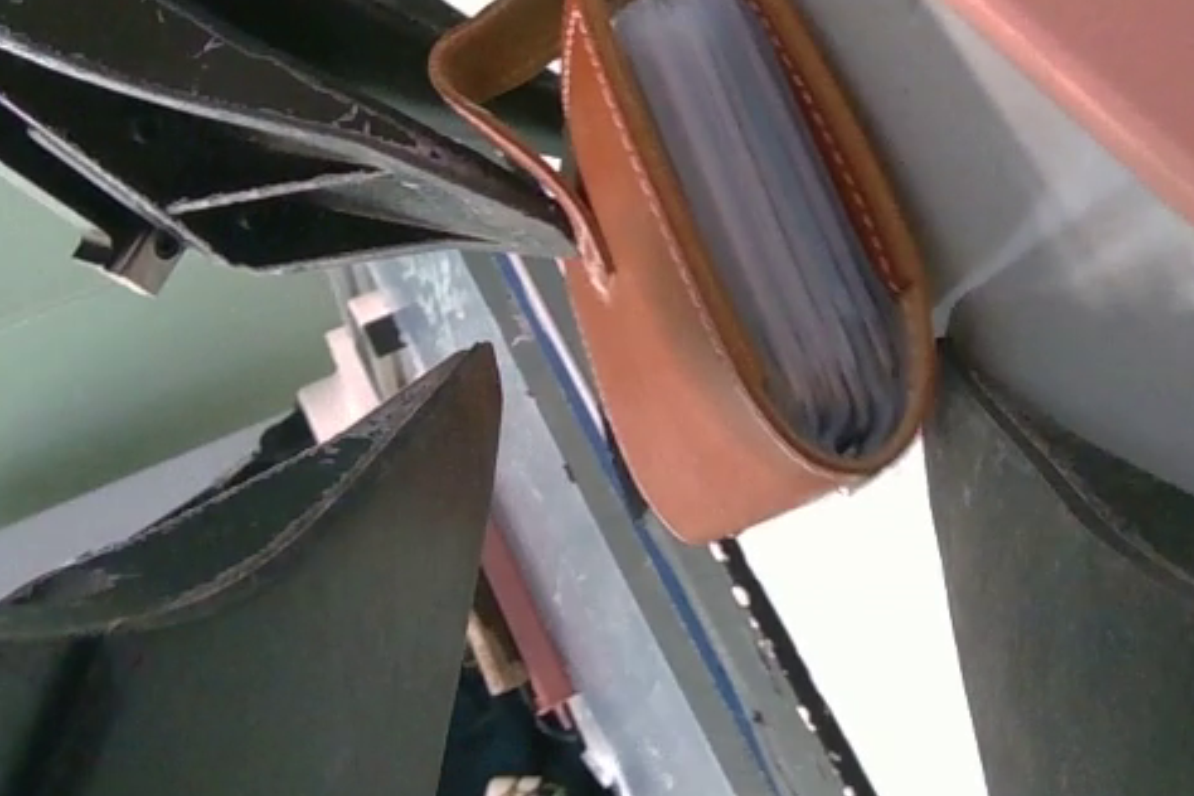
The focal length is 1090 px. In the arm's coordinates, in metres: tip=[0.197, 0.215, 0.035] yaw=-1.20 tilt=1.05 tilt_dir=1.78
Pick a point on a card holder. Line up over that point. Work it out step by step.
Card holder: at (746, 285)
Where the gripper would land: (710, 370)
Error right in the image ≈ 0.008 m
Error up in the image ≈ 0.024 m
Image right, in the arm's axes = (cos(yaw), sin(yaw)) = (cos(-1.20), sin(-1.20)) = (0.362, -0.932)
Image up, in the arm's axes = (-sin(yaw), cos(yaw)) = (0.932, 0.362)
Move = error right × image right + error up × image up = 0.008 × (0.362, -0.932) + 0.024 × (0.932, 0.362) = (0.025, 0.001) m
Goal = tip + move = (0.197, 0.215) + (0.025, 0.001) = (0.222, 0.216) m
Distance to move = √(0.025² + 0.001²) = 0.025 m
Lined up before the move (within 0.02 m)? 0.025 ≥ 0.02, so no
